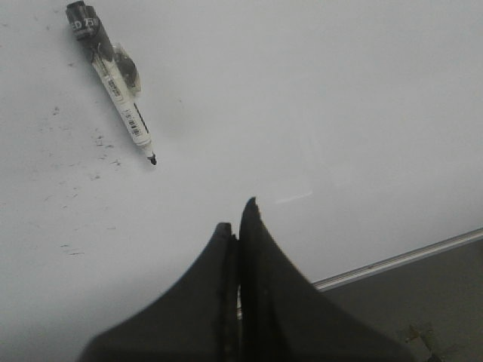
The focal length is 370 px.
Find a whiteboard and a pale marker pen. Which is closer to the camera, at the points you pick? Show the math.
Whiteboard: at (334, 111), depth ~ 35.8 cm
Pale marker pen: at (115, 67), depth ~ 27.9 cm
Depths: 27.9 < 35.8
Closer: pale marker pen
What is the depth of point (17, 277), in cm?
36.2
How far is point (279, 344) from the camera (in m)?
0.062
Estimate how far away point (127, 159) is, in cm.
33.6
